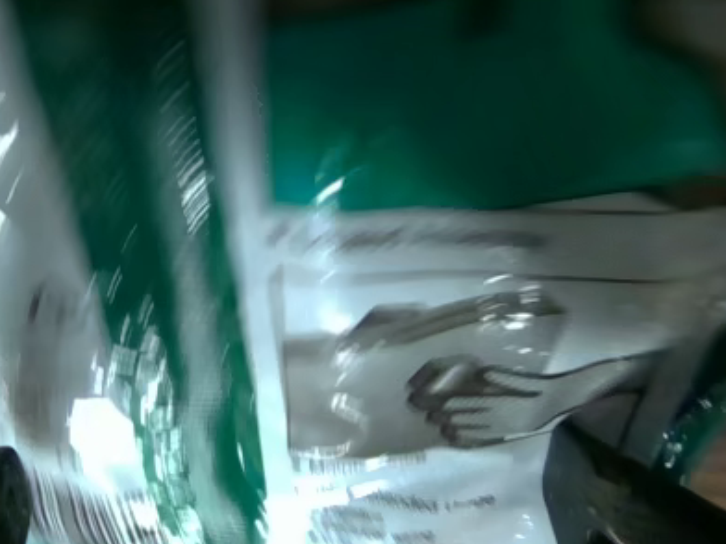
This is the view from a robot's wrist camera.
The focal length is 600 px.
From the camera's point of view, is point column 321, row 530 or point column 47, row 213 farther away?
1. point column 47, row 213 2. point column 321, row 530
2.

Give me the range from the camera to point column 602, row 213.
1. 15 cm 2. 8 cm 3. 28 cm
2.

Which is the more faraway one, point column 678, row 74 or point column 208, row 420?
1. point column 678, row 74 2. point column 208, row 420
2.

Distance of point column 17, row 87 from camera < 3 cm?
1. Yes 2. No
2.

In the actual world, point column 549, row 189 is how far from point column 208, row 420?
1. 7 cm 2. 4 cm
1.

